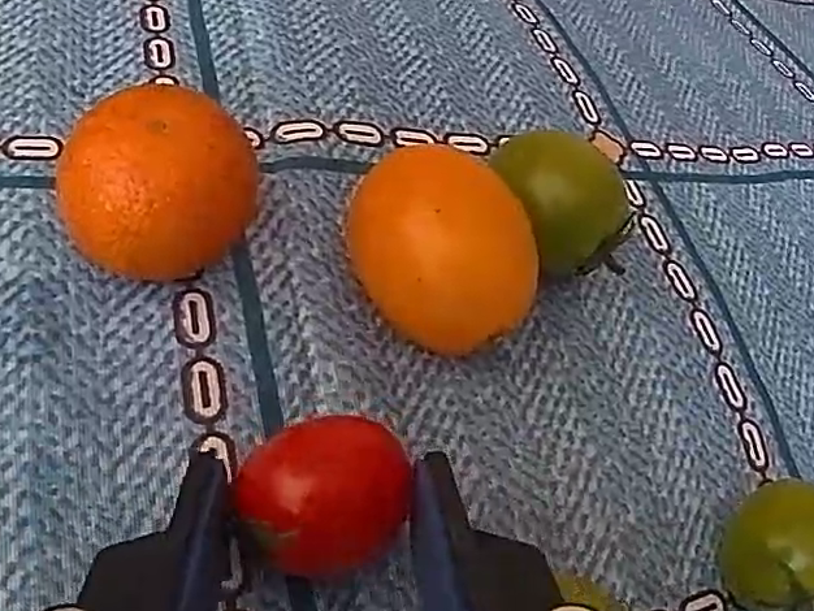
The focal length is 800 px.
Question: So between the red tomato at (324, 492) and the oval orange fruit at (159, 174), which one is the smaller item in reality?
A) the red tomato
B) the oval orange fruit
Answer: A

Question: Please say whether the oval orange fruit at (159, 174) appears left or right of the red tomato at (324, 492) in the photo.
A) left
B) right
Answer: A

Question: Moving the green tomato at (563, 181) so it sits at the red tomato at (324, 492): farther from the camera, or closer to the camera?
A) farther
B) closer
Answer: B

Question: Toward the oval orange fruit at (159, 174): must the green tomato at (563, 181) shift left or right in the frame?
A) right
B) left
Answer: B

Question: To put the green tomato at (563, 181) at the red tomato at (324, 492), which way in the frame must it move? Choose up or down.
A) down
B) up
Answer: A

